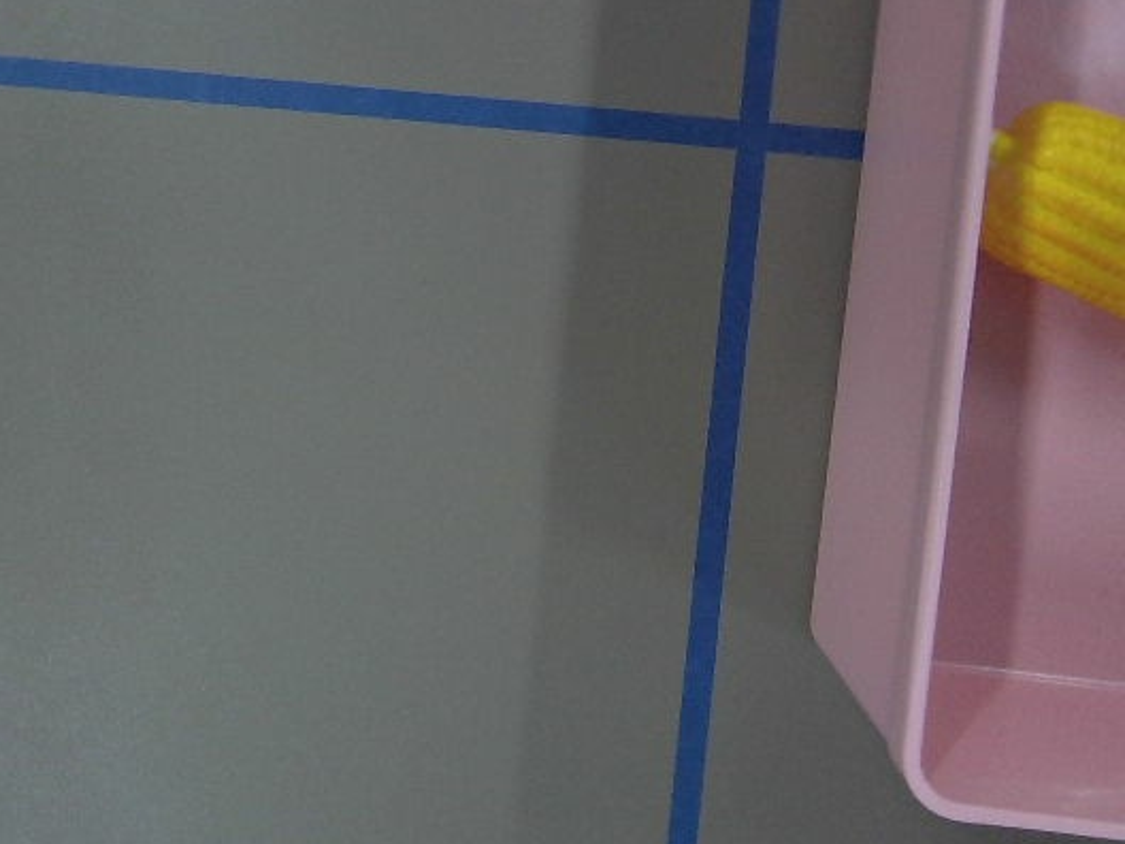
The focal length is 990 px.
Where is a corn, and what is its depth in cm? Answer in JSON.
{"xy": [1055, 173], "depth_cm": 28.5}
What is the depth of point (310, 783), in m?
0.340
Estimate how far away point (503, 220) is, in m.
0.333
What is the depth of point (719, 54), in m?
0.329
